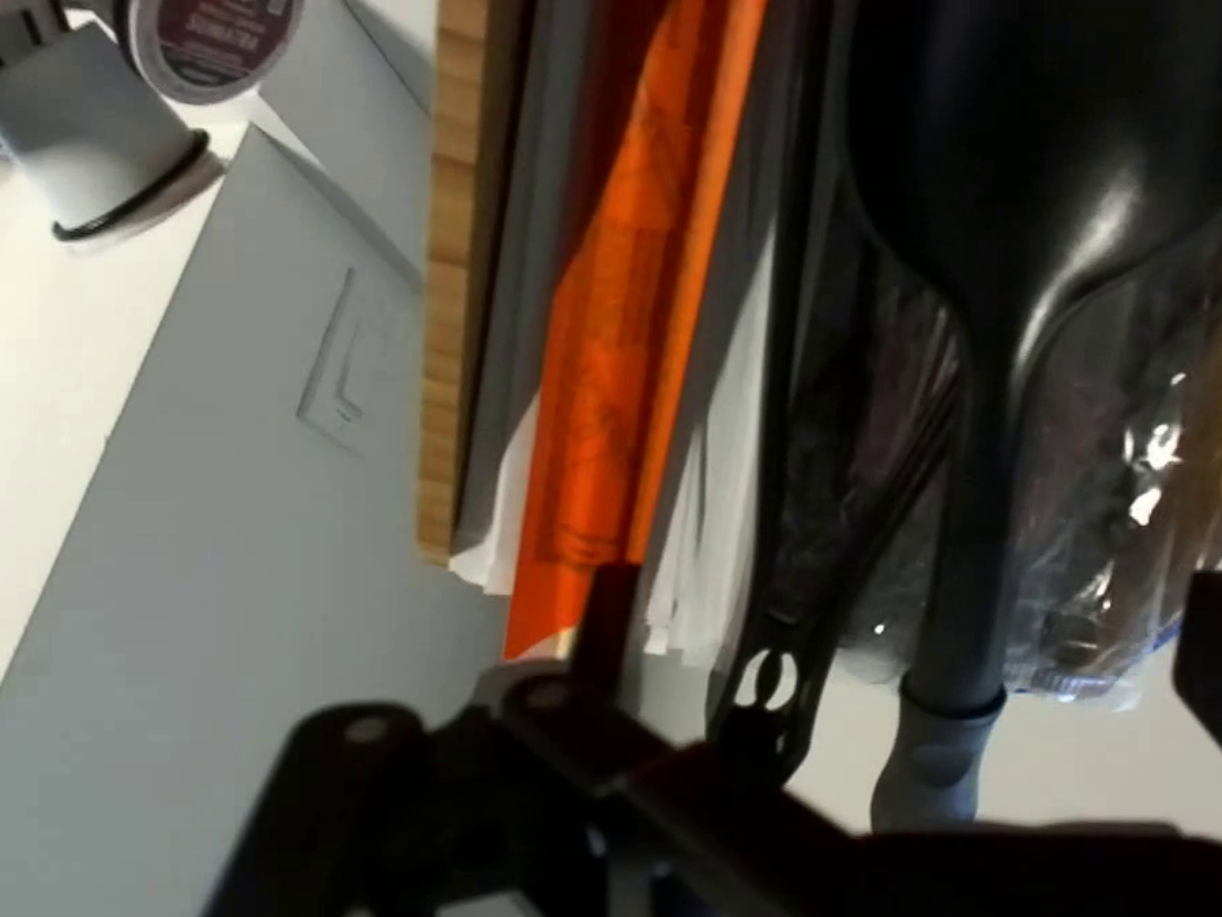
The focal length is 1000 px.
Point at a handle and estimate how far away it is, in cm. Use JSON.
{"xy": [928, 781], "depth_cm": 24.4}
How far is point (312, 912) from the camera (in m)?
0.08
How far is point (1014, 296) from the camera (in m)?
0.17
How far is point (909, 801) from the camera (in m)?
0.25
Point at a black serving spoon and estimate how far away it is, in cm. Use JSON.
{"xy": [1068, 124], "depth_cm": 14.5}
